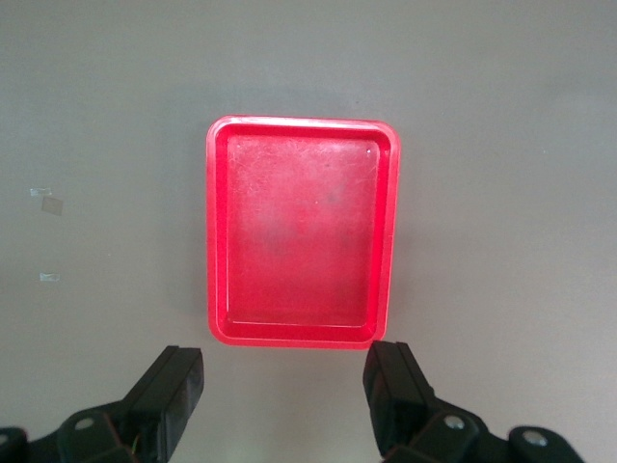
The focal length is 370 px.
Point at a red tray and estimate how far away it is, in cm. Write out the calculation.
Pixel: (301, 190)
Edges: (297, 347), (303, 119)
Size in the image = √((303 - 297)² + (347 - 119)²) = 228 px
Physical size ≈ 33.1 cm
Depth = focal length × physical size / size in the image = 370 × 33.1 / 228 = 53.7 cm
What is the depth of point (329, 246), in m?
0.558
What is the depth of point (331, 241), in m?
0.557
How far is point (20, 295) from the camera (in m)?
0.576
